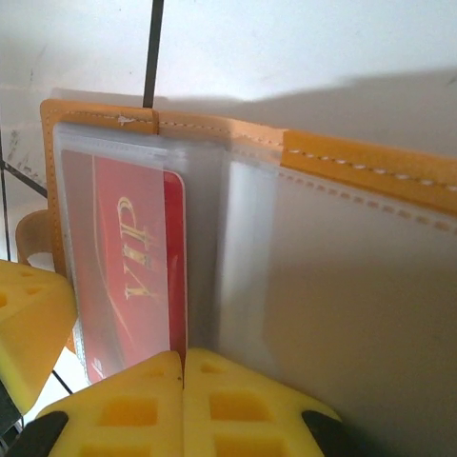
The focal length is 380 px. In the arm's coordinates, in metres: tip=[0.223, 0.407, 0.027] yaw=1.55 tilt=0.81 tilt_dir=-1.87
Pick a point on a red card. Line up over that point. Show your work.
Red card: pixel (125, 207)
Where the gripper would land: (207, 355)
Error right in the picture ~ -0.016 m
Error up in the picture ~ 0.040 m
Picture right, in the arm's axes = (cos(yaw), sin(yaw)) = (cos(1.55), sin(1.55)) = (0.021, 1.000)
Picture up, in the arm's axes = (-sin(yaw), cos(yaw)) = (-1.000, 0.021)
Move = error right * picture right + error up * picture up = -0.016 * (0.021, 1.000) + 0.040 * (-1.000, 0.021) = (-0.040, -0.015) m
New position = tip + move = (0.223, 0.407) + (-0.040, -0.015) = (0.183, 0.392) m
Length of the move = sqrt((-0.040)**2 + (-0.015)**2) = 0.043 m
Lined up before moving (within 0.02 m)? 0.043 >= 0.02, so no
